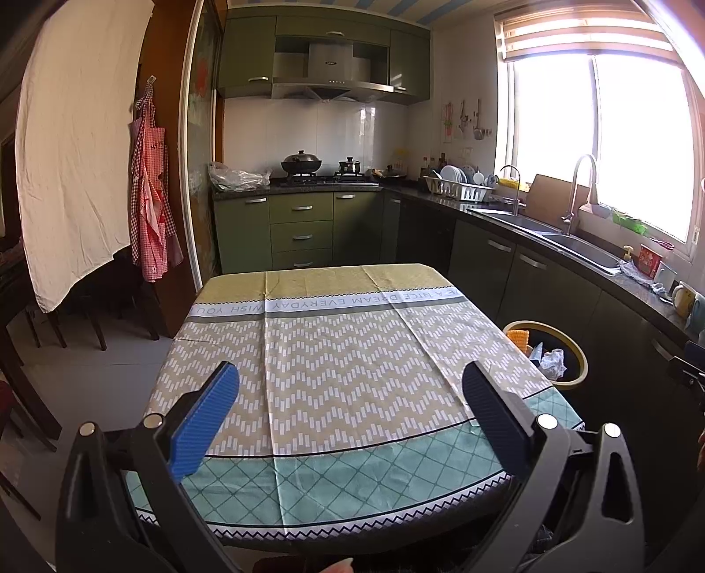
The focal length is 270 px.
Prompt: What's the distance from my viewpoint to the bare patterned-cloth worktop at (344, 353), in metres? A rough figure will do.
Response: 0.44 m

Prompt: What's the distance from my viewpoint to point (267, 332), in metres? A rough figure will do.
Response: 0.48 m

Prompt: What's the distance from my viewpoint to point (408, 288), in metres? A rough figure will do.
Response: 0.66 m

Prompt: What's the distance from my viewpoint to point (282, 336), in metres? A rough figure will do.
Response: 0.47 m

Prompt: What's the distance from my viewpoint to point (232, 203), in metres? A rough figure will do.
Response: 1.91 m

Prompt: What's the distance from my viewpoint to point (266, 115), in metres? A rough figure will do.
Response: 2.20 m

